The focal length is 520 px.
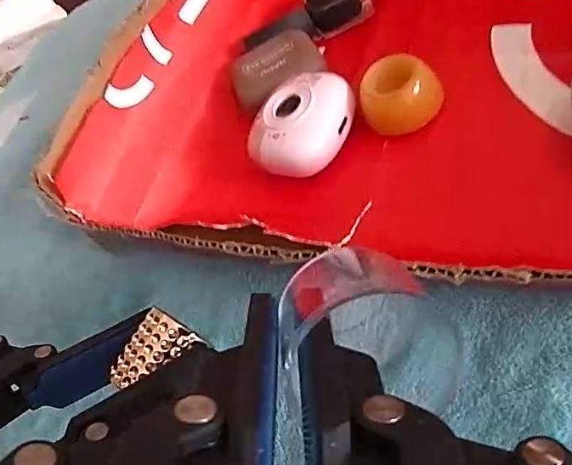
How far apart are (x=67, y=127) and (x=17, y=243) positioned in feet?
0.437

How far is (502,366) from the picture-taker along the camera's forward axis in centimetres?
15.3

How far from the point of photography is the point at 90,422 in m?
0.135

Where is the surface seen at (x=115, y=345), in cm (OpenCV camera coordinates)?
(-5.9, 4.0, 17.1)

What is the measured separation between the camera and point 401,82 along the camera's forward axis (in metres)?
0.210

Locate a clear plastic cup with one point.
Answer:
(372,322)

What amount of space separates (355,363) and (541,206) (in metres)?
0.111

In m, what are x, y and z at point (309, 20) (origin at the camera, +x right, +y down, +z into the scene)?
(0.014, -0.119, 0.277)

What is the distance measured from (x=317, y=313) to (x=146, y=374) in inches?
2.56

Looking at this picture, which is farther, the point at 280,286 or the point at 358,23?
the point at 358,23

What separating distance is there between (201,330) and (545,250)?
140mm

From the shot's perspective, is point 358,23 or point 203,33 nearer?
point 358,23

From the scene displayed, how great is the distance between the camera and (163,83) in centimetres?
28.8

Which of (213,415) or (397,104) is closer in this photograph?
(213,415)

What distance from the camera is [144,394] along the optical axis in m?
0.144

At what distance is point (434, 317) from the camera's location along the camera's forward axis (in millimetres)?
173

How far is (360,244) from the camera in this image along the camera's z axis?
197 mm

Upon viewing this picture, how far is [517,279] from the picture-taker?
0.403ft
